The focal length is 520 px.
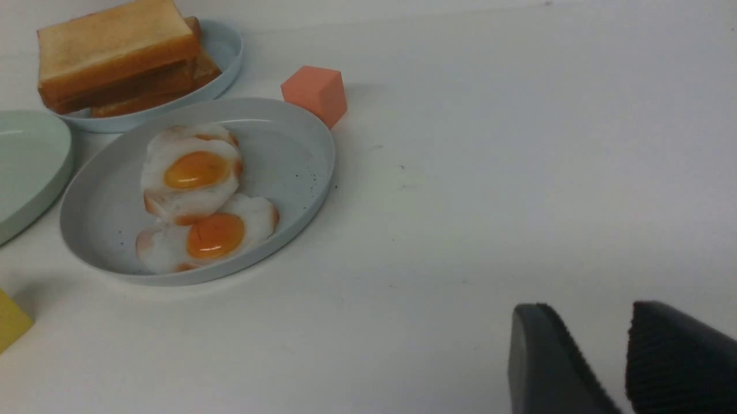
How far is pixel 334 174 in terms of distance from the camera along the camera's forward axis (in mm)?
380

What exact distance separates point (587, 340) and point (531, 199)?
10.3 centimetres

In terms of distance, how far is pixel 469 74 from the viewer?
17.72 inches

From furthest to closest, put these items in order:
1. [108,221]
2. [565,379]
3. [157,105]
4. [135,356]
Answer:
[157,105] → [108,221] → [135,356] → [565,379]

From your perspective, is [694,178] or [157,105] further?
[157,105]

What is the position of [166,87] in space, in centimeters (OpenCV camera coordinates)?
(-17.8, -10.6, 47.2)

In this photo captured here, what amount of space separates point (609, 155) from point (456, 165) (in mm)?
101

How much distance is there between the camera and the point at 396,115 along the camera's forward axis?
0.421 meters

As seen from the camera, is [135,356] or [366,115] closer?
[135,356]

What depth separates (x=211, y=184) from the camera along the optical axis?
0.368 meters

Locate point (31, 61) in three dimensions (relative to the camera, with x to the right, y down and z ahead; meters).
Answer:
(-0.367, -0.159, 0.585)

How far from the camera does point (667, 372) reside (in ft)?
0.313

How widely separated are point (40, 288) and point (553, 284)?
313mm

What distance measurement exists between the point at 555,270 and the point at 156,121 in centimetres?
33.3

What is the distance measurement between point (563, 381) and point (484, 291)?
8.08 inches

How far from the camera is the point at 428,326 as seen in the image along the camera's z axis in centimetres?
27.6

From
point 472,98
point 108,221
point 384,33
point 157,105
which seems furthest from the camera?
point 384,33

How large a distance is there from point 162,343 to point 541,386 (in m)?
0.257

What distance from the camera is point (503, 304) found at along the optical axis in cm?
27.9

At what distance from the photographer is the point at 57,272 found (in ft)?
1.130

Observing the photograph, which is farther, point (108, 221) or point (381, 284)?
point (108, 221)

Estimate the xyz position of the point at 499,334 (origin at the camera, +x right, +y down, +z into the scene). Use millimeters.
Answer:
(67, 65, 266)

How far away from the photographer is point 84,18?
1.617 ft
